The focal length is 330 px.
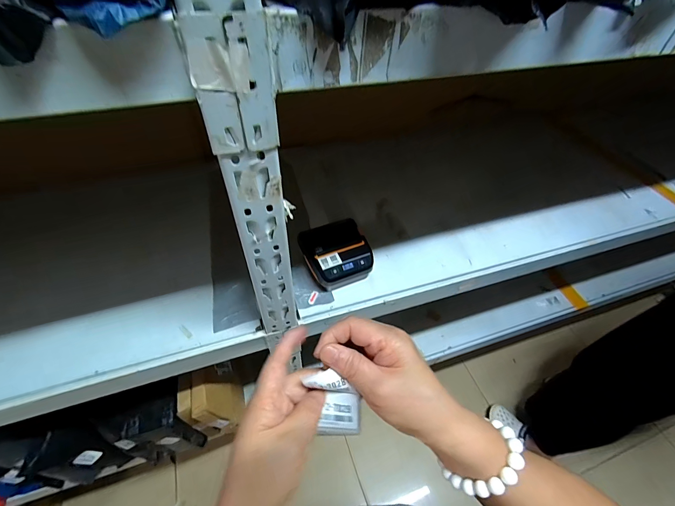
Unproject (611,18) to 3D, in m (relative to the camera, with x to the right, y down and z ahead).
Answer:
(0.239, -0.205, 0.284)

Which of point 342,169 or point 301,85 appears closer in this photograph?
point 301,85

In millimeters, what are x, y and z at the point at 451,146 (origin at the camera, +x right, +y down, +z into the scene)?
(311, -291, 890)

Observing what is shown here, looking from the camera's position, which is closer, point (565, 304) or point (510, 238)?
point (510, 238)

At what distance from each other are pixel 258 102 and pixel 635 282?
59.10 inches

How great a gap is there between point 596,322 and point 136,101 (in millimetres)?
1593

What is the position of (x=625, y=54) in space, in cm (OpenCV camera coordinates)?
(28.8, -19.8, 32.4)

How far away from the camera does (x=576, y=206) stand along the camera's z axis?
0.754m

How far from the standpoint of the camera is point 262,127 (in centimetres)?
25.7

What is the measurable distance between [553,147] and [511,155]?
101 millimetres

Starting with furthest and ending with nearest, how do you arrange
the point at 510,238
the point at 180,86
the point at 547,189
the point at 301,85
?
1. the point at 547,189
2. the point at 510,238
3. the point at 301,85
4. the point at 180,86

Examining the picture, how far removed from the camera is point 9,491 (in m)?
0.650

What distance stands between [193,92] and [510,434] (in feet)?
1.197

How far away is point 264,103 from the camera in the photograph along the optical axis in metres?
0.244

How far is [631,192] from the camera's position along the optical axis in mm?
812

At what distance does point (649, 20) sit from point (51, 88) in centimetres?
49.0

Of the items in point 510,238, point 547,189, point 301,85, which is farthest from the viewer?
point 547,189

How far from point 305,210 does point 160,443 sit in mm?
562

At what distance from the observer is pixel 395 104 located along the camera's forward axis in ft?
2.878

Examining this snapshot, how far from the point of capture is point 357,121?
884mm

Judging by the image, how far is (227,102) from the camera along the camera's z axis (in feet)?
0.772

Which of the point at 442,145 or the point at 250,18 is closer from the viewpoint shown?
the point at 250,18

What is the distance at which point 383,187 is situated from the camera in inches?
30.98
